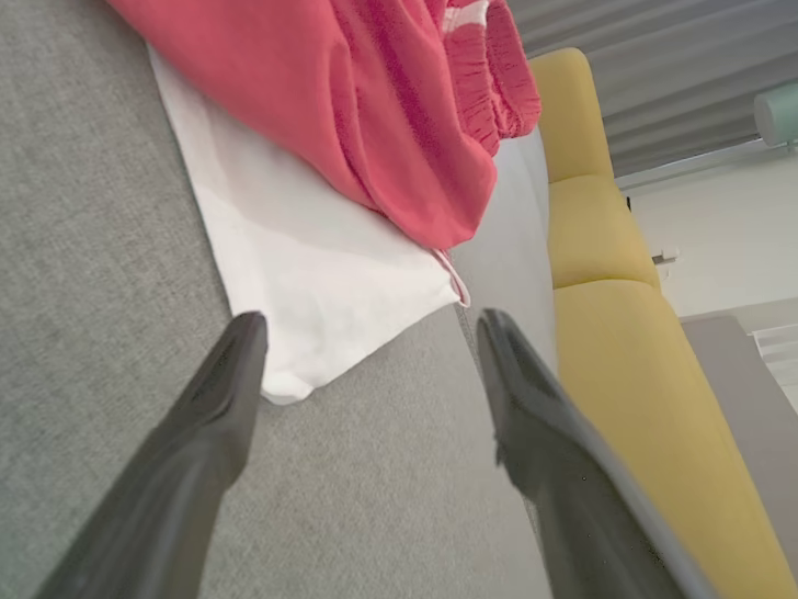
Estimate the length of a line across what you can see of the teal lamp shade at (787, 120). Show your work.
Actual size ≈ 29.8 cm
Endpoints: (777, 87), (794, 142)
Size in pixels = √((794 - 777)² + (142 - 87)²) = 58 px
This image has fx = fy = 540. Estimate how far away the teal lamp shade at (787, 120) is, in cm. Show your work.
Distance = focal length · actual size / size in pixels = 540 · 29.8 / 58 = 277.4 cm
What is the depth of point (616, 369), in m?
1.26
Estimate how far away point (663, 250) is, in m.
2.39
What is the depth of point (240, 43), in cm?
15.9
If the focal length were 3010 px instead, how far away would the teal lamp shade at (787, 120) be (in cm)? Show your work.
Distance = focal length · actual size / size in pixels = 3010 · 29.8 / 58 = 1546.5 cm
